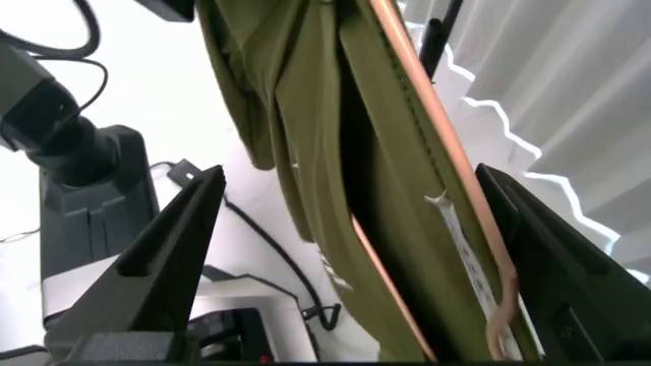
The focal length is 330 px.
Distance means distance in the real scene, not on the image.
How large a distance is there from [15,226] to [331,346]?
1144 millimetres

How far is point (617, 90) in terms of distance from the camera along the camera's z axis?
929 millimetres

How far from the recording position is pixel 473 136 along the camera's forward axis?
135.7 cm

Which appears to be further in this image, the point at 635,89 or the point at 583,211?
the point at 583,211

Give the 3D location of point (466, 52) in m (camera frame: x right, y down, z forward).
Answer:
(0.625, -0.577, 1.443)

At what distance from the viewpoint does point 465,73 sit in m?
1.482

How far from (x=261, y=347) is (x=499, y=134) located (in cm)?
120.7

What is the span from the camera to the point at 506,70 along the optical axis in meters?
1.268

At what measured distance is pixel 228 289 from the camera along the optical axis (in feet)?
2.841

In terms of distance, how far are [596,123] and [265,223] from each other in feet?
3.735

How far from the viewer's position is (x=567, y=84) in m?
1.074

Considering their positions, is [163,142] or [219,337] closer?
[219,337]

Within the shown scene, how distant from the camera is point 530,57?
1.174 meters

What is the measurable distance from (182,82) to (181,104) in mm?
129

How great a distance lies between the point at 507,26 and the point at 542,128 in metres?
0.397

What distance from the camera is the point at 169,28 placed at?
169.0 centimetres

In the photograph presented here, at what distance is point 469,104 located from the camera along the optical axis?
4.690 ft

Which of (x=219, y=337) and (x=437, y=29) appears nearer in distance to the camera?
(x=437, y=29)

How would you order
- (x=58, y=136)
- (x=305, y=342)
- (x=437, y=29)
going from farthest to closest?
(x=305, y=342) > (x=437, y=29) > (x=58, y=136)

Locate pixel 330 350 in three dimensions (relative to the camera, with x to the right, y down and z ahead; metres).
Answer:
(0.016, 0.519, 1.014)

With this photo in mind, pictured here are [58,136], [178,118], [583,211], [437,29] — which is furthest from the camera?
[178,118]

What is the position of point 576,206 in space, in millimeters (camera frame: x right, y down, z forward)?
(917, 87, 1187)

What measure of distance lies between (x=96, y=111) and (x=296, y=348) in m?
1.385
